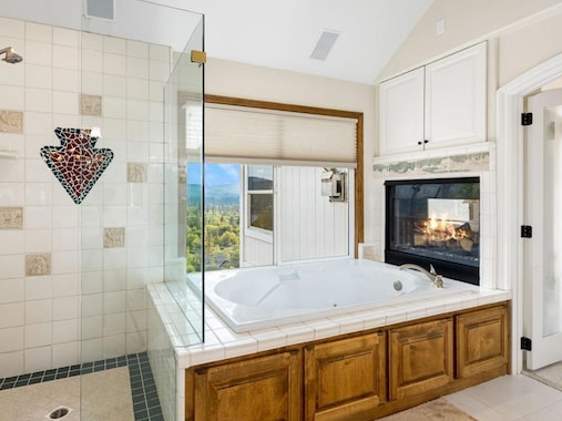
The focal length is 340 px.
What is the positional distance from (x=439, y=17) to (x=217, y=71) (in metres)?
1.86

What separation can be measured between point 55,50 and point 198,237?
187 centimetres

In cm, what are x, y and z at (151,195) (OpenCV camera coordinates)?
(-73, -8, 188)

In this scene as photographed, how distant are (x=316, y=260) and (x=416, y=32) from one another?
7.37 ft

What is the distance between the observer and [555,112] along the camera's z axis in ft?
8.82

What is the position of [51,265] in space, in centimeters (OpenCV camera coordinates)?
(-167, 40, 239)

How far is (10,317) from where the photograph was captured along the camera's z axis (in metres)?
2.27

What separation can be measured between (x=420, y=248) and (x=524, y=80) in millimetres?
1521

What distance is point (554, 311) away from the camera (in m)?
2.74

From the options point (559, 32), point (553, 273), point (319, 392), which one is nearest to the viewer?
point (319, 392)

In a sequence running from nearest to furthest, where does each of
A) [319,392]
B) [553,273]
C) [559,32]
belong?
[319,392] < [559,32] < [553,273]

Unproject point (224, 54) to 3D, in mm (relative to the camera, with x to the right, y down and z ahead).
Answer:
(-473, -1284, 2850)

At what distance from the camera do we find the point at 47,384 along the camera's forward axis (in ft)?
7.21

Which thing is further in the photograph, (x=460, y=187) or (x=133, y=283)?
(x=460, y=187)

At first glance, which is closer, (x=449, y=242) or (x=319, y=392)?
(x=319, y=392)

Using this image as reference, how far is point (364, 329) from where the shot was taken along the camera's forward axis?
6.37ft

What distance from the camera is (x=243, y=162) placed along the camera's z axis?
297 cm

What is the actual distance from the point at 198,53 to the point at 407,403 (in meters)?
2.29

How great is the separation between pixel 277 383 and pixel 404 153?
95.0 inches

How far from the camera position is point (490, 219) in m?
2.67

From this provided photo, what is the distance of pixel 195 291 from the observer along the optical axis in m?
1.75

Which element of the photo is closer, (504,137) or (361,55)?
(504,137)

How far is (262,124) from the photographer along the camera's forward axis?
3.06 m
